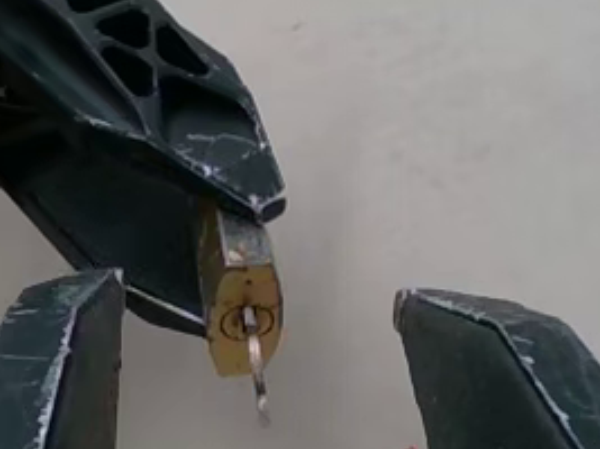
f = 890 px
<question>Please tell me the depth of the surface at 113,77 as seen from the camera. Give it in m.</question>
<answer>Somewhere near 0.127 meters.</answer>
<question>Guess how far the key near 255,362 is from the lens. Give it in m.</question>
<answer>The camera is 0.125 meters from the key near 255,362.</answer>
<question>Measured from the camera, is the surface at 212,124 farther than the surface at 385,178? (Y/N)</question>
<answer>N</answer>
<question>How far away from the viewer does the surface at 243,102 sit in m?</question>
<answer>Close to 0.129 meters.</answer>
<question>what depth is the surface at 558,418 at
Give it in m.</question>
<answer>Its depth is about 0.071 meters.</answer>
